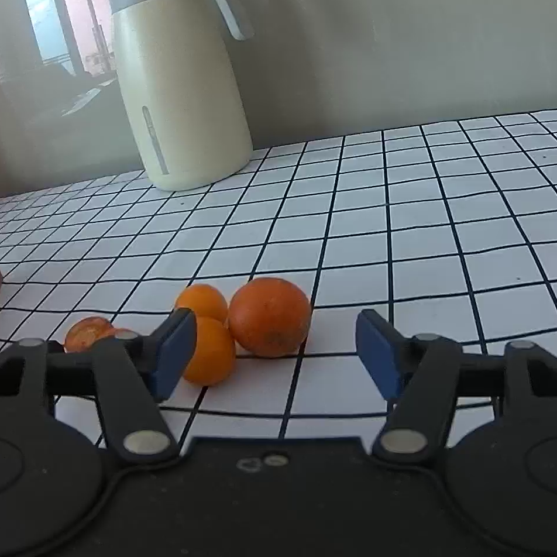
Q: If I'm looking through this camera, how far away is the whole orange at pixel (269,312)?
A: approx. 20.7 cm
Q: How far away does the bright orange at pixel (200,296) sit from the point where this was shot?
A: approx. 24.7 cm
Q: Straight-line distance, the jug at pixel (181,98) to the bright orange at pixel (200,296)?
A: approx. 26.4 cm
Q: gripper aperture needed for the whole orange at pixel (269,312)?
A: approx. 4.1 cm
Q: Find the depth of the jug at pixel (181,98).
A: approx. 44.1 cm
